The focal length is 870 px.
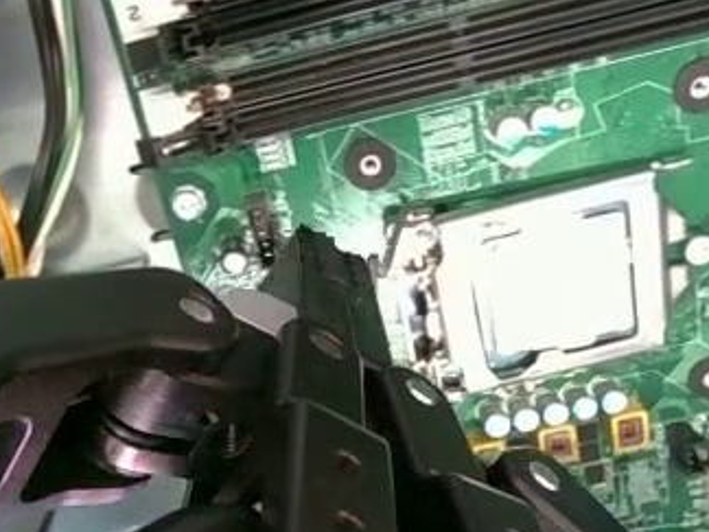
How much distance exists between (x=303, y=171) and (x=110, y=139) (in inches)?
1.87

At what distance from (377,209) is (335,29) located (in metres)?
0.042

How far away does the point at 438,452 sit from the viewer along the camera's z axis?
0.115 meters

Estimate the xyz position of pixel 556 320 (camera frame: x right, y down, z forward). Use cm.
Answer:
(4.9, 1.4, 21.8)

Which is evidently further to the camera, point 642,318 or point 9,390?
point 642,318

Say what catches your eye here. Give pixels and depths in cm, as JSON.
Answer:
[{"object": "cpu", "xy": [552, 274], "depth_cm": 21.3}]

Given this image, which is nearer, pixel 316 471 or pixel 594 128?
pixel 316 471

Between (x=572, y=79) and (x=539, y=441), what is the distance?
90 mm

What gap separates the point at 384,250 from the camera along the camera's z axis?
21.3cm

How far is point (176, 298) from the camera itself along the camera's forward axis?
0.113 meters

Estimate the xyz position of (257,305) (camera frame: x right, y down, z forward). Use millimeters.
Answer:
(-15, 6, 136)

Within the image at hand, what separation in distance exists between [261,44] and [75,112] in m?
0.044

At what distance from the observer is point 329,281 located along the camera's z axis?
150mm

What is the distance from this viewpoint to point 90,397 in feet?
0.355

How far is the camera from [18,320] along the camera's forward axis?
0.091m

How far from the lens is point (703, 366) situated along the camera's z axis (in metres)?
0.232

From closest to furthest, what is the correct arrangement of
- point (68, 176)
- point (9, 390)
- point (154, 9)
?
point (9, 390)
point (154, 9)
point (68, 176)

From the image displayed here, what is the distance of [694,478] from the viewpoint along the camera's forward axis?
243mm
